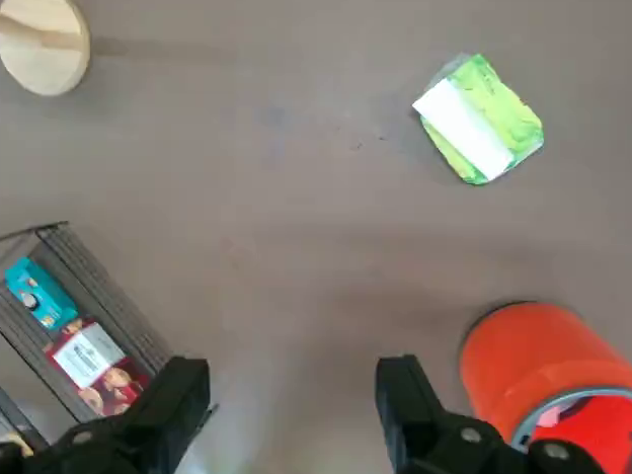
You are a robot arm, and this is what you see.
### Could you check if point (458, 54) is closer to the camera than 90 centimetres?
Yes

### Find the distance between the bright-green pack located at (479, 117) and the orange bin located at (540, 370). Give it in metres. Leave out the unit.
0.283

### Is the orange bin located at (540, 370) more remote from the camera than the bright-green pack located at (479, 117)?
No

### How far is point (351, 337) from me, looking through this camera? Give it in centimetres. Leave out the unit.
59.4

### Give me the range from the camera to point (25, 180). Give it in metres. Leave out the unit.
0.645

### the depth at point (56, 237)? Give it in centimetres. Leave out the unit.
65.2

